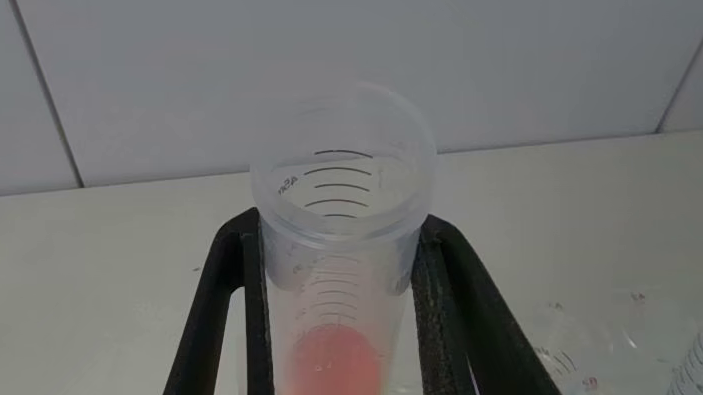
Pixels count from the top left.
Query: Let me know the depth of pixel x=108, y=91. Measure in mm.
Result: 377
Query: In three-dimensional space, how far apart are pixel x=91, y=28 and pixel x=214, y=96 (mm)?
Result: 81
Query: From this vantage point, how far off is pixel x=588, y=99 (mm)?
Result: 454
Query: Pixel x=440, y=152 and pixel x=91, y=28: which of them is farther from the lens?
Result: pixel x=440, y=152
